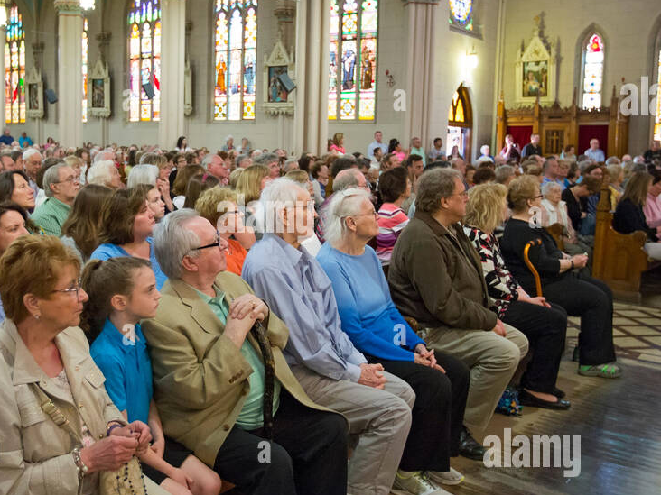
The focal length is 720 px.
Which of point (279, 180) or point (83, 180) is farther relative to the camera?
point (83, 180)

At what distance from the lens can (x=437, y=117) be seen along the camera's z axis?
16481 millimetres

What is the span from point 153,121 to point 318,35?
352 inches

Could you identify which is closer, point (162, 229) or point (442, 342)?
point (162, 229)

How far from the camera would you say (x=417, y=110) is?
52.6ft

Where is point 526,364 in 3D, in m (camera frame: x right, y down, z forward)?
(1.28, 0.78, 4.90)

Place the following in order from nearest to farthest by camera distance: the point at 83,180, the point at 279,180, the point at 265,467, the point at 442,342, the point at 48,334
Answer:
the point at 48,334
the point at 265,467
the point at 279,180
the point at 442,342
the point at 83,180

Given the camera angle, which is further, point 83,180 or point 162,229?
point 83,180

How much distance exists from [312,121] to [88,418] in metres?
11.2

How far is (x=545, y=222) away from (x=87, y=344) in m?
5.20

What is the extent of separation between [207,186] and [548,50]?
15284 mm

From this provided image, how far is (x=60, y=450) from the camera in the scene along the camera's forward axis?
75.3 inches

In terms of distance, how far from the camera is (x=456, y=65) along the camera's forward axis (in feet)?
56.8

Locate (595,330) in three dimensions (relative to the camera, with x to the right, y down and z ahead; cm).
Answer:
(190, 60, 541)

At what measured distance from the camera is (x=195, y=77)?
63.7 ft

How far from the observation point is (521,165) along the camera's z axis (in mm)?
9798

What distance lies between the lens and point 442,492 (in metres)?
3.42

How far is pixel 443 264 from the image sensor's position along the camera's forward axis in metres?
4.03

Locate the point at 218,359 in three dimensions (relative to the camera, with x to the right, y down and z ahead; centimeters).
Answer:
(-39, 39, 248)

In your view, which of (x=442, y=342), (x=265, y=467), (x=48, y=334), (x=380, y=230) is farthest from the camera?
(x=380, y=230)

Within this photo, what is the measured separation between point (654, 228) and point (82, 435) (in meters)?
7.47

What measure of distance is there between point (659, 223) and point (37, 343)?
299 inches

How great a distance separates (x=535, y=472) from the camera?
3.81 m
